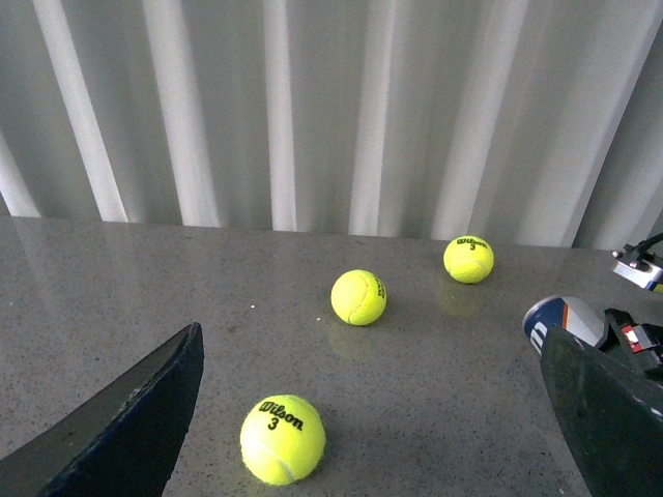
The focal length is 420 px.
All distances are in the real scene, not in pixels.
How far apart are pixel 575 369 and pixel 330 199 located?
2.078 ft

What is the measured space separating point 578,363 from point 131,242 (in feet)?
2.239

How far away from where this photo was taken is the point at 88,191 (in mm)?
714

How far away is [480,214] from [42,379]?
640mm

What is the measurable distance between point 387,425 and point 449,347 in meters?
0.140

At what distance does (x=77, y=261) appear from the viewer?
0.606 m

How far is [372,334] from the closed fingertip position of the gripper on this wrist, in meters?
0.409

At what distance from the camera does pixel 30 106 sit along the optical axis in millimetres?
630

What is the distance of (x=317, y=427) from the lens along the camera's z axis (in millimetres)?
334

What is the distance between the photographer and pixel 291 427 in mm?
317

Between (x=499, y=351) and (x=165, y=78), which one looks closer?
(x=499, y=351)

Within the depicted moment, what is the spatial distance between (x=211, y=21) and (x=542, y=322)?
548mm

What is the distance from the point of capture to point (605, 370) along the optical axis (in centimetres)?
8.1

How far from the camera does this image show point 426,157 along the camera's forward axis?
65.6 centimetres

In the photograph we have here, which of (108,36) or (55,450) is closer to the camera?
(55,450)

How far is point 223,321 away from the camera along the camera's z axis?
1.664ft

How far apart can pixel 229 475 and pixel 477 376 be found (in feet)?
0.897

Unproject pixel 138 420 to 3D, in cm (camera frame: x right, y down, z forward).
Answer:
(-3.4, 2.9, 7.2)

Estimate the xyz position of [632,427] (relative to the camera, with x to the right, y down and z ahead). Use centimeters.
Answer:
(5.4, 3.1, 7.3)

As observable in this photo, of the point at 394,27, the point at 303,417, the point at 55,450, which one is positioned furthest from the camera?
the point at 394,27

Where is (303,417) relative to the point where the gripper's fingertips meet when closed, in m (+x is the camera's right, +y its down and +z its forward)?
(-0.031, 0.108, 0.225)

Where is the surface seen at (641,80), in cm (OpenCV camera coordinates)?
(44.1, -24.7, 58.2)

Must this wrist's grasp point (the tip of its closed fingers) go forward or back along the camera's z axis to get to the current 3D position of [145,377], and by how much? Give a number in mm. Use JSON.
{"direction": "back", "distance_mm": 24}

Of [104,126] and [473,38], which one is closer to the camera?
[473,38]

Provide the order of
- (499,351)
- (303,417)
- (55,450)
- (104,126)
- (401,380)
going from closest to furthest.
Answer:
(55,450), (303,417), (401,380), (499,351), (104,126)

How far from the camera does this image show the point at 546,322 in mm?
383

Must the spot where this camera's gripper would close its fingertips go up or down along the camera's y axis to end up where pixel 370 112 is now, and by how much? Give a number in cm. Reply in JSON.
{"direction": "up", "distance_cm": 22.9}
